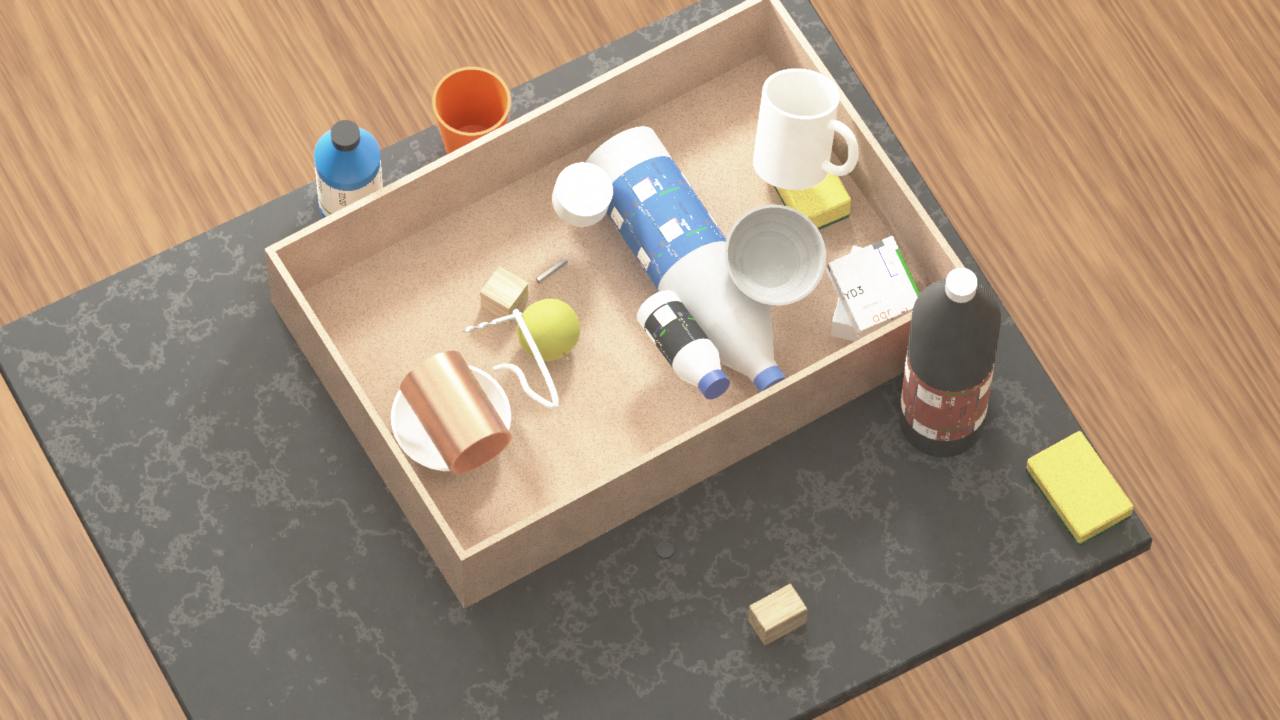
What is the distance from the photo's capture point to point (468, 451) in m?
5.230

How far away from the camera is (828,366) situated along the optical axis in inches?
204.89

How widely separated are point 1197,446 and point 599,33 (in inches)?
35.72

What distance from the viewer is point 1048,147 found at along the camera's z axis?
634.7 centimetres

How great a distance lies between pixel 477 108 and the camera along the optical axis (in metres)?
5.421

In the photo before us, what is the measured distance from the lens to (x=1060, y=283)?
626.6 cm

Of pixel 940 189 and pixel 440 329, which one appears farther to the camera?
pixel 940 189

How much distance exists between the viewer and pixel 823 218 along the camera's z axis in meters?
5.376

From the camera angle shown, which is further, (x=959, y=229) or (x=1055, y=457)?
(x=959, y=229)

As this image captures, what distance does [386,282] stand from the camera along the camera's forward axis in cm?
536.5

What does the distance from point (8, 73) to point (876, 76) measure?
1068mm

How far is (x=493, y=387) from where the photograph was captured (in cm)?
528.1

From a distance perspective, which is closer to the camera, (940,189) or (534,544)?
(534,544)

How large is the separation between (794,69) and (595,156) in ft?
0.747

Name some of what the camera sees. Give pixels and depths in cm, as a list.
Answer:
- cube [503,293]: 532.1 cm
- bowl [775,254]: 529.4 cm

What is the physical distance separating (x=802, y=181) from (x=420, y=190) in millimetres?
391

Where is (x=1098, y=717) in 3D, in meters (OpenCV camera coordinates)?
(0.532, 0.415, 6.020)

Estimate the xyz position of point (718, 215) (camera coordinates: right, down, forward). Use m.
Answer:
(0.082, -0.151, 5.403)
